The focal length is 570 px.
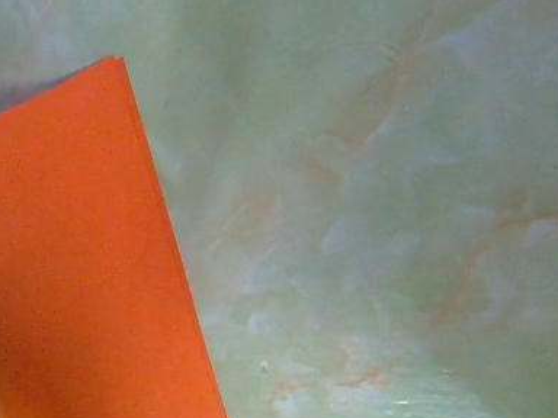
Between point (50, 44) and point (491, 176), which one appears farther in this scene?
point (50, 44)

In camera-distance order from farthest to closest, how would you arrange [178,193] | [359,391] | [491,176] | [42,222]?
[42,222]
[178,193]
[359,391]
[491,176]

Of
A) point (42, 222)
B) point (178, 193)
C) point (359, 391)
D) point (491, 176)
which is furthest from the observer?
point (42, 222)

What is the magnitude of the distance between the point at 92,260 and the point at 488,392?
0.347 feet

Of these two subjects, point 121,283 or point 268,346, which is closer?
point 268,346

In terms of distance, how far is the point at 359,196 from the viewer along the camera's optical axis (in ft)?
0.353

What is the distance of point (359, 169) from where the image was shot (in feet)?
0.349

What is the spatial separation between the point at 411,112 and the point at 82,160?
93 mm

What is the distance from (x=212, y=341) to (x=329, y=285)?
0.128ft

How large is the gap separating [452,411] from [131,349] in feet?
0.283

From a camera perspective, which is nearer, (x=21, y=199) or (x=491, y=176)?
(x=491, y=176)

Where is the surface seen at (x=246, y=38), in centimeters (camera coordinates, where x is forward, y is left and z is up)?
(11.6, 0.7, 3.4)

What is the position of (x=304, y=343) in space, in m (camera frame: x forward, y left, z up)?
(0.121, -0.005, -0.029)

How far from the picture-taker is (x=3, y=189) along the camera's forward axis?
0.167m

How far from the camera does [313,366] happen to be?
12.1 centimetres

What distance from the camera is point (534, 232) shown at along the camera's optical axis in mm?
91

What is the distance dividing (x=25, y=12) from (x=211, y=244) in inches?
3.57

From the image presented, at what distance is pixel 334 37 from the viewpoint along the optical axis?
4.13 inches

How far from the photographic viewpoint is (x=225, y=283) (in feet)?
0.431

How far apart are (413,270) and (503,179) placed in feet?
0.072

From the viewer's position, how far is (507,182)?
9.2cm

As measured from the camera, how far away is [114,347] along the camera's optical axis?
0.504ft

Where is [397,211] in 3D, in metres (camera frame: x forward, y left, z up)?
(0.104, -0.021, -0.001)
